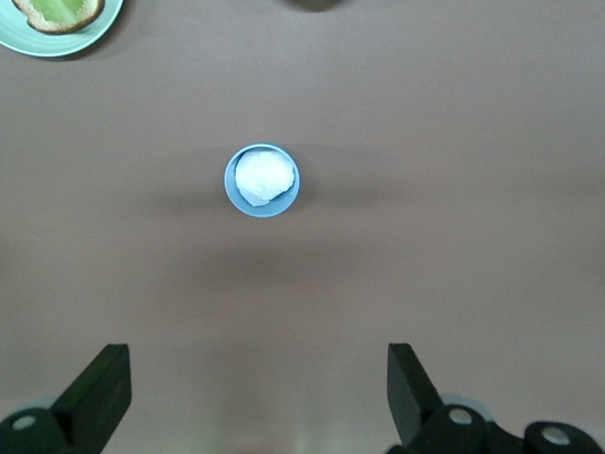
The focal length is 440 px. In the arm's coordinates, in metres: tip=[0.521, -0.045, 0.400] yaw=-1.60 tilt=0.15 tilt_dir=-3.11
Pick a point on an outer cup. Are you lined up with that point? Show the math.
Outer cup: at (288, 197)
Going straight down, the gripper lands at: (276, 169)
Error right in the picture ≈ 0.014 m
Error up in the picture ≈ -0.029 m
Picture right, in the arm's axes = (cos(yaw), sin(yaw)) = (cos(-1.60), sin(-1.60)) = (-0.029, -1.000)
Picture up, in the arm's axes = (-sin(yaw), cos(yaw)) = (1.000, -0.029)
Move = error right × picture right + error up × picture up = 0.014 × (-0.029, -1.000) + (-0.029) × (1.000, -0.029) = (-0.029, -0.013) m
Goal = tip + move = (0.521, -0.045) + (-0.029, -0.013) = (0.492, -0.058) m
Length of the move = √((-0.029)² + (-0.013)²) = 0.032 m
Lined up (within 0.02 m)? 0.032 ≥ 0.02, so no
